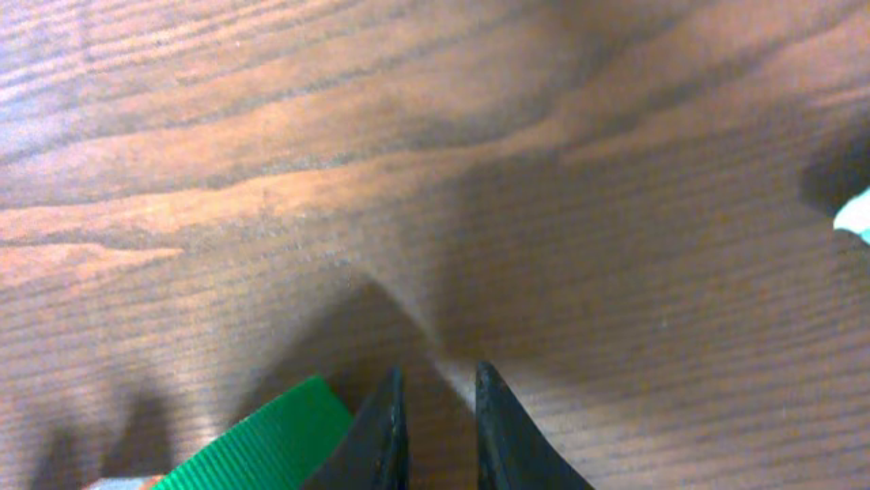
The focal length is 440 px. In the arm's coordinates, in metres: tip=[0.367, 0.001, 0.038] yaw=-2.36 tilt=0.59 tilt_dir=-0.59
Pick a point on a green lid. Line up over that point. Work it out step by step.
Green lid: at (276, 447)
Spot straight below the gripper: (450, 374)
Error right in the image: about -0.040 m
Error up in the image: about -0.014 m
Image right, in the arm's axes = (cos(yaw), sin(yaw)) = (cos(-2.36), sin(-2.36)) = (-0.710, -0.704)
Image up, in the arm's axes = (-sin(yaw), cos(yaw)) = (0.704, -0.710)
Move = error right * image right + error up * image up = -0.040 * (-0.710, -0.704) + (-0.014) * (0.704, -0.710) = (0.019, 0.038) m
Target = tip + move = (0.367, 0.001) + (0.019, 0.038) = (0.386, 0.039) m
Length of the move = sqrt(0.019^2 + 0.038^2) = 0.042 m
Lined up already (within 0.02 m)? 0.042 >= 0.02, so no
